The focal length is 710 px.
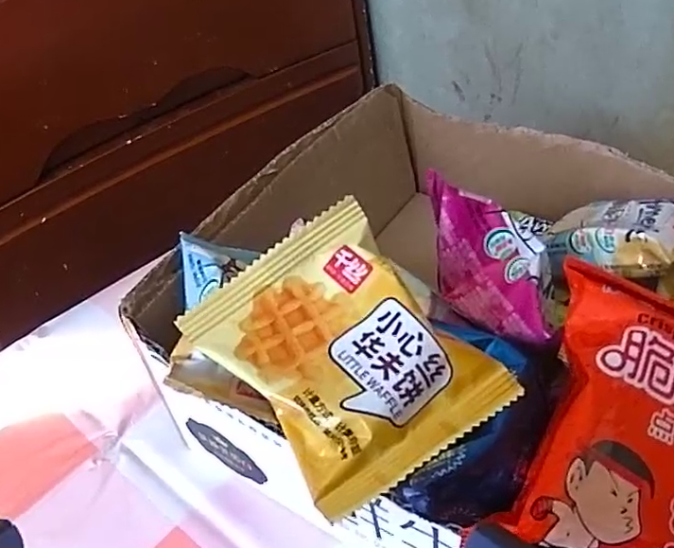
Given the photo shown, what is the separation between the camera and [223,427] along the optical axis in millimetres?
243

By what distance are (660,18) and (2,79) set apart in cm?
44.8

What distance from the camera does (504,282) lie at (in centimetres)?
24.5

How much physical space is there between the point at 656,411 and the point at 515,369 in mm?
47

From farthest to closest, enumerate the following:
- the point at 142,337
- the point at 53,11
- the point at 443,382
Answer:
1. the point at 53,11
2. the point at 142,337
3. the point at 443,382

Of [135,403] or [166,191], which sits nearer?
[135,403]

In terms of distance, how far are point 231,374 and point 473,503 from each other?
0.272 ft

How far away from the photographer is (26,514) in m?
0.275

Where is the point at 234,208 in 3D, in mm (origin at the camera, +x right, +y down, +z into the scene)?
(-41, -27, 283)

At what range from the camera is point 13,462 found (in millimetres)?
296

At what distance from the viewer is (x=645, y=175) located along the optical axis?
297 millimetres

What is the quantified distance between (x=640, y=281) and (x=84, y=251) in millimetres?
476

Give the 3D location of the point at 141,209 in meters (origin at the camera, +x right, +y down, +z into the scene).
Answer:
(-0.170, -0.059, 0.603)

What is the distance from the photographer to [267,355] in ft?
0.674

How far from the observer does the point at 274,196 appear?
299 mm

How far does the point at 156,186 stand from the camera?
0.599 meters

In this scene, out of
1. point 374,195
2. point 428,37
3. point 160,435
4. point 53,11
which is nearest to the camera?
point 160,435

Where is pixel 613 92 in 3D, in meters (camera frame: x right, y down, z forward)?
(0.182, -0.121, 0.427)

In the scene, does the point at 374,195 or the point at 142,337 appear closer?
the point at 142,337

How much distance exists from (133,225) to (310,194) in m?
0.336

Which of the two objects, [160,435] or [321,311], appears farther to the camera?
[160,435]

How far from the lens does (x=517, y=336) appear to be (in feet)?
0.747

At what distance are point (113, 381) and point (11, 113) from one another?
0.277 metres
